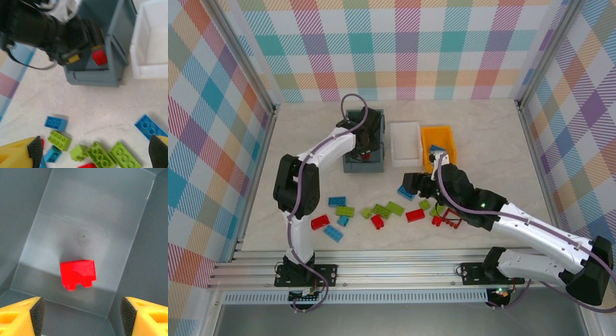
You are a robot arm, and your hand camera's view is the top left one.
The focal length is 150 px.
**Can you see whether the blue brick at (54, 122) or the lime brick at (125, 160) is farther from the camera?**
The blue brick

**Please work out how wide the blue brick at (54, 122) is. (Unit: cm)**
3.2 cm

